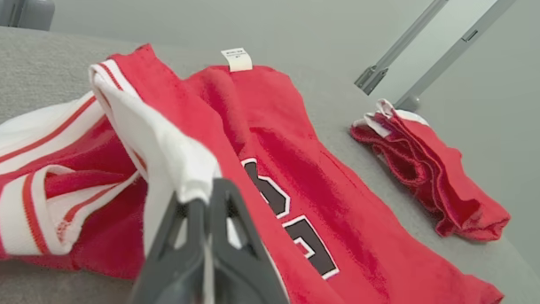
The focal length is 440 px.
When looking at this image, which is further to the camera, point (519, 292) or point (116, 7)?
point (116, 7)

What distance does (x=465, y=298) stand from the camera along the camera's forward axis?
0.324m

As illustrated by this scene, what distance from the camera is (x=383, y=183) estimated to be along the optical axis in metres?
0.437

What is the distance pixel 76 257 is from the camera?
0.589ft

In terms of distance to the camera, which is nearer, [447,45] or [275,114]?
[275,114]

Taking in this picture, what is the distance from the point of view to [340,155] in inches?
16.89

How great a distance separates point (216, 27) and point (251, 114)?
50.9 centimetres

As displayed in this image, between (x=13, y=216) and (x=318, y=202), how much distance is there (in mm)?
214

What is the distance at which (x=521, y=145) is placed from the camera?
1.035 m

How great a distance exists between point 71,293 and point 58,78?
15.4 centimetres

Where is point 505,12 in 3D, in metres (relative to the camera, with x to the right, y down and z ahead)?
(0.548, -0.325, 1.067)

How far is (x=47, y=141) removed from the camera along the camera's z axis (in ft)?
0.677

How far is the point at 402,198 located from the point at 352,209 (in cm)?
13.4

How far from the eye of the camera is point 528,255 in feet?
3.385

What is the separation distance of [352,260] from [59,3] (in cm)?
53.0

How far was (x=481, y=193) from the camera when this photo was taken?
50.0 centimetres

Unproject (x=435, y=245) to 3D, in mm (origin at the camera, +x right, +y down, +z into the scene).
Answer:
(146, 83, 413)

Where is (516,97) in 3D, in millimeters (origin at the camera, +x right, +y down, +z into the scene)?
(551, -122, 1044)

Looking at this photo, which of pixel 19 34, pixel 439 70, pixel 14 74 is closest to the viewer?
pixel 14 74

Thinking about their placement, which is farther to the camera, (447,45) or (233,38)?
(447,45)

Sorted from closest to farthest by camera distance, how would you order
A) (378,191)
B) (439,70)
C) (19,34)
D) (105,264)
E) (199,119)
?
(105,264), (199,119), (19,34), (378,191), (439,70)

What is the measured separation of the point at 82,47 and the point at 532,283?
1.668ft

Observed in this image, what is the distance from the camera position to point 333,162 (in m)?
0.360
